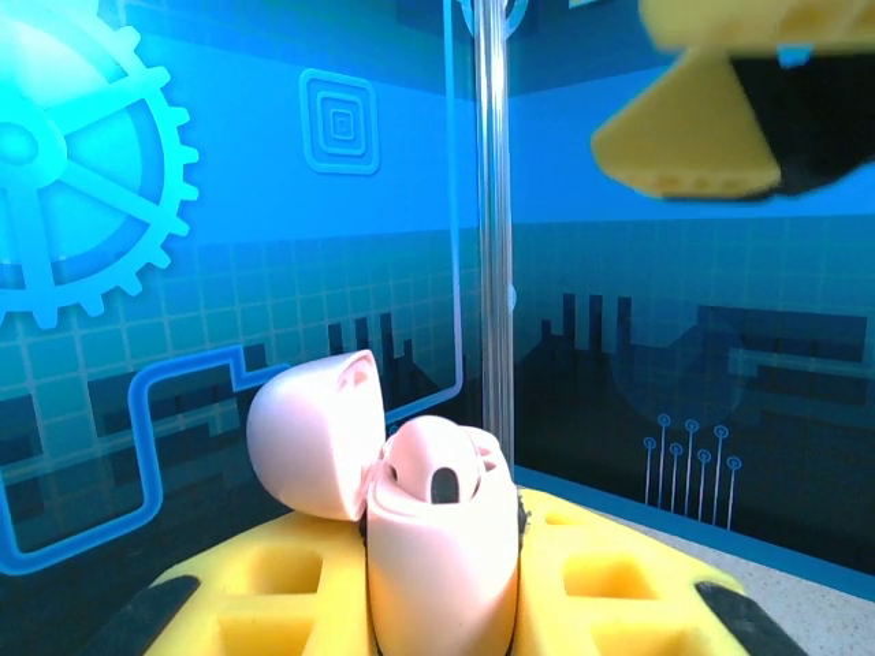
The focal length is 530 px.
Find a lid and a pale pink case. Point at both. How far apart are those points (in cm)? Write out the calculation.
Lid: at (319, 431), depth ≈ 7.1 cm
Pale pink case: at (440, 547), depth ≈ 6.6 cm
Gap in the image plane ≈ 2.1 cm
Depth gap = 7.1 − 6.6 = 0.5 cm
Total distance = √(gap in the image plane² + depth gap²) = √(2.1² + 0.5²) = 2.2 cm
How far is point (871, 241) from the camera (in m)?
0.560
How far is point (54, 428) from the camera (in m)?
0.447
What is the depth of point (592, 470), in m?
0.834
